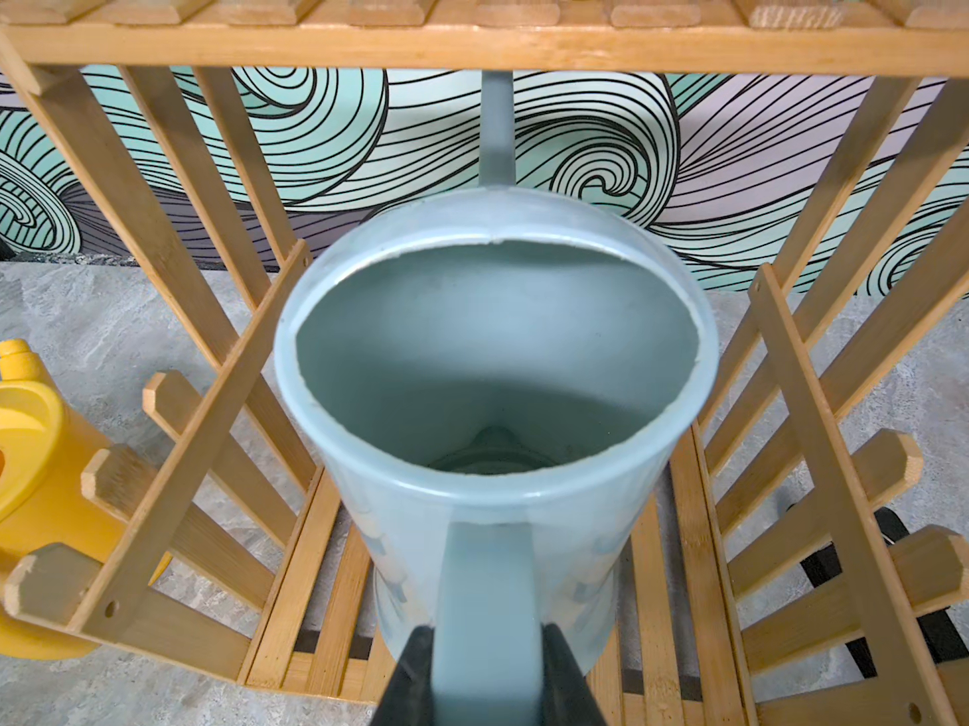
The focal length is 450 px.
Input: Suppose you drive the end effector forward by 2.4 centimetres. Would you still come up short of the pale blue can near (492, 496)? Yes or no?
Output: no
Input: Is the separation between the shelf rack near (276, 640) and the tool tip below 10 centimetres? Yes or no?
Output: no
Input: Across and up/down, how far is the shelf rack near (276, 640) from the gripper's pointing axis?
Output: left by 12.1 centimetres / down by 15.3 centimetres
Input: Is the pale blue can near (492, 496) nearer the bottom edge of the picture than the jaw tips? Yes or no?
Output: no
